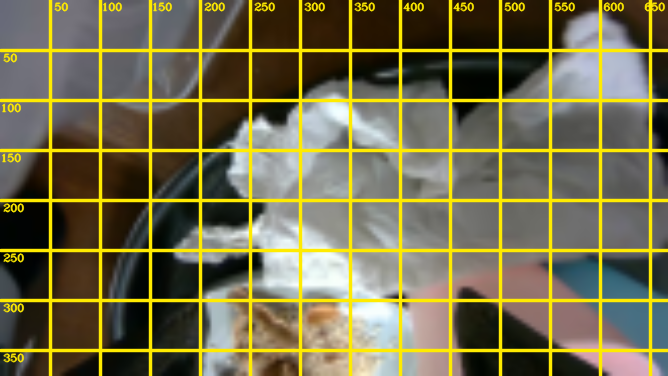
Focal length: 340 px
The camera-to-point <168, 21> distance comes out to 13 centimeters.
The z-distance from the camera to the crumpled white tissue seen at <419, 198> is 13 centimeters.
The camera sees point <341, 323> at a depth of 20 centimeters.
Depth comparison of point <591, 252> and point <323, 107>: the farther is point <591, 252>.
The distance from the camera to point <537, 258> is 13 centimeters.
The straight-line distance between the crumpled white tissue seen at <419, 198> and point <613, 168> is 8 centimeters.
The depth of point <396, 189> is 13 centimeters.
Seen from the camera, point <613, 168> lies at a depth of 14 centimeters.
